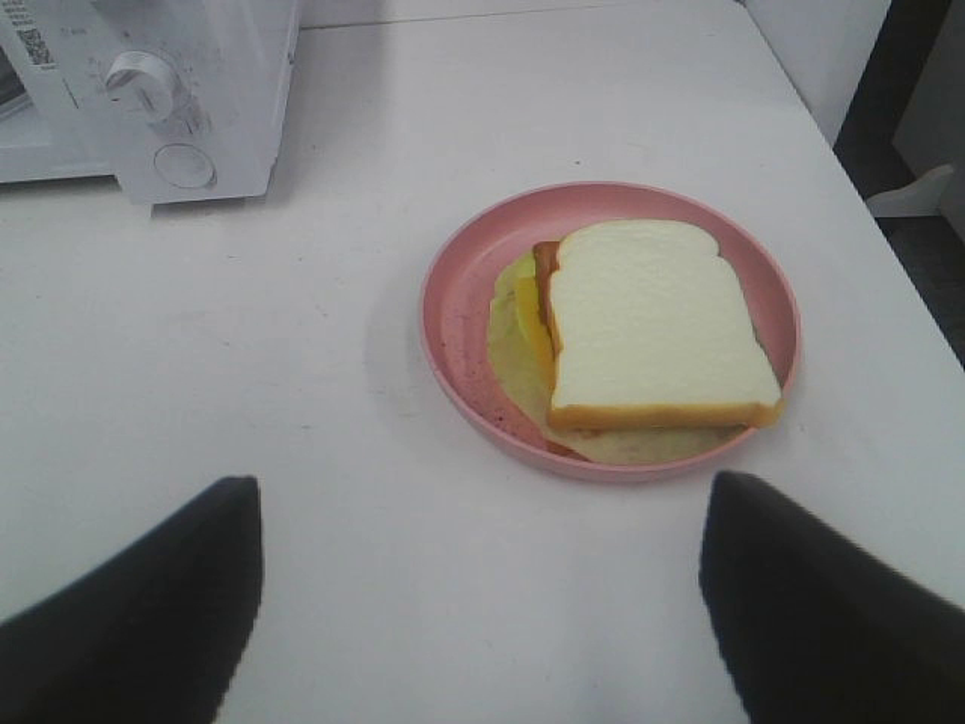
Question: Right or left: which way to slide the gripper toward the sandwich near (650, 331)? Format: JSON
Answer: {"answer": "right"}

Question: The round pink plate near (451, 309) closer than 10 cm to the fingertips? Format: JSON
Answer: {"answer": false}

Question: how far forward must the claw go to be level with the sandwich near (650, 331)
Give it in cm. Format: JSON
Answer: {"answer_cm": 26}

